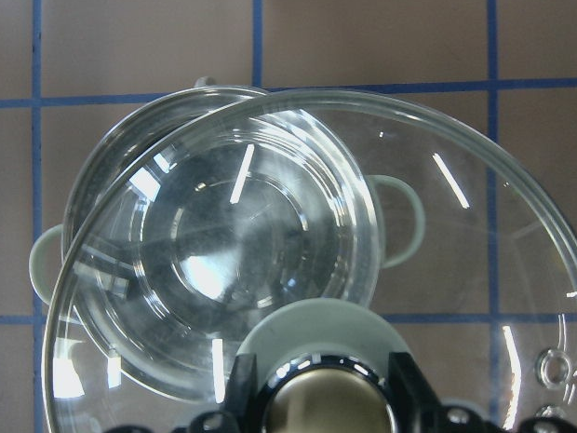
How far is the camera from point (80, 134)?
0.47 metres

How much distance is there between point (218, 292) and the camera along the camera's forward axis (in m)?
0.30

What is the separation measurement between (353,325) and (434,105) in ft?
1.11

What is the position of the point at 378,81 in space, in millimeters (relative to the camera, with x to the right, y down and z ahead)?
(92, -139, 441)

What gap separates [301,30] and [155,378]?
36.0 centimetres

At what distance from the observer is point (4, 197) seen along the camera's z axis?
1.552ft

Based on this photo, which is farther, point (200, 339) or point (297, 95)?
point (200, 339)

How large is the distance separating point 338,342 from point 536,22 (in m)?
0.43

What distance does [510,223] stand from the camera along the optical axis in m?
0.43

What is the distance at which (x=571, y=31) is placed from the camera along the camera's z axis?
0.43m

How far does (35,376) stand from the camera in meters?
0.47

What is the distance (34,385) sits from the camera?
469mm

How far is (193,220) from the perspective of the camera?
263 mm

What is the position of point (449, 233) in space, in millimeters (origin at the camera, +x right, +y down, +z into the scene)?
(163, 17, 433)

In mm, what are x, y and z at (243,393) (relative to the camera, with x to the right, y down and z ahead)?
(-13, 53, 128)

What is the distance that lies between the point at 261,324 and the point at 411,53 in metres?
0.37

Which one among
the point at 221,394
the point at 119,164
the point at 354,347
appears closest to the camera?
the point at 354,347

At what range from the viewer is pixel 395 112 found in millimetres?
205

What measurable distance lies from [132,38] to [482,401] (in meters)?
0.53

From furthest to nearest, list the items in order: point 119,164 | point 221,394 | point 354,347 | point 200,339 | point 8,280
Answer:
point 8,280 > point 119,164 > point 200,339 > point 221,394 > point 354,347

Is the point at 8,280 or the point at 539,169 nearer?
the point at 539,169

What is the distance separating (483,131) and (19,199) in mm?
498

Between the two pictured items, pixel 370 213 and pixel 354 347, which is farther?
pixel 370 213
